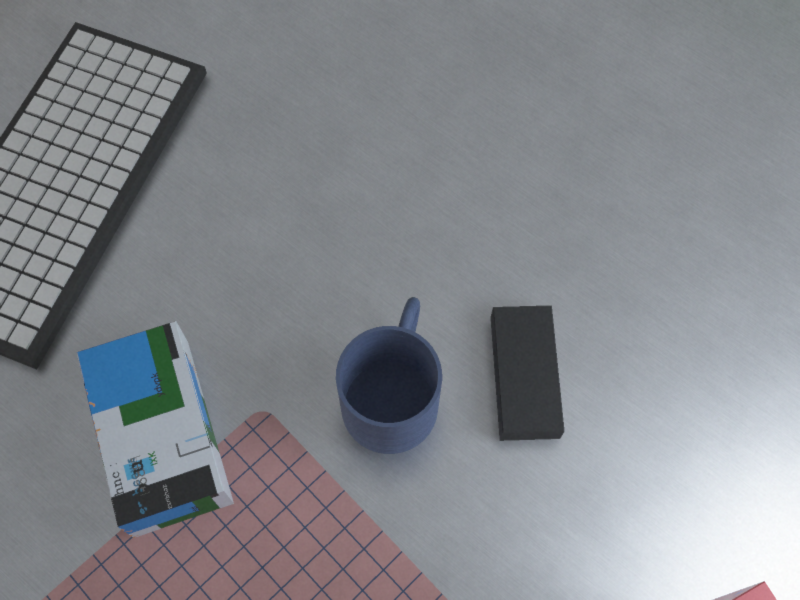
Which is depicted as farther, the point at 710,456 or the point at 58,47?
the point at 58,47

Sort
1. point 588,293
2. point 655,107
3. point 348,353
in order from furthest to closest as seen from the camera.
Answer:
point 655,107 → point 588,293 → point 348,353

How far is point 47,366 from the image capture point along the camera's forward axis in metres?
0.771

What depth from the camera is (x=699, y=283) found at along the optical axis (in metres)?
0.800

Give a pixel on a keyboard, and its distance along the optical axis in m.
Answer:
(78, 173), 0.819 m

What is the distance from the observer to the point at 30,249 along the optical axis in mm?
793

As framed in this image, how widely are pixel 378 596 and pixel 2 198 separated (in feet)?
1.456

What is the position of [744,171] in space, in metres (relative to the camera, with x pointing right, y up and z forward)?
(0.296, 0.110, 0.841)

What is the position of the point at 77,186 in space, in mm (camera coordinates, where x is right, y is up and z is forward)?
(-268, 94, 814)

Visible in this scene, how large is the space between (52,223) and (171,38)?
0.213 meters

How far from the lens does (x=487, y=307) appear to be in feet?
2.597

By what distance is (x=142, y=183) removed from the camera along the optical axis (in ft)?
2.723

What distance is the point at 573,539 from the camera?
28.35 inches

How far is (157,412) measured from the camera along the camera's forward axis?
0.706 m

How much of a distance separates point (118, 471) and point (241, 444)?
0.316 feet

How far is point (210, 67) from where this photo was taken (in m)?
0.881

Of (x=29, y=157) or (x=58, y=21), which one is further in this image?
(x=58, y=21)

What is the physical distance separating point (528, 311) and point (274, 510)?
0.807ft
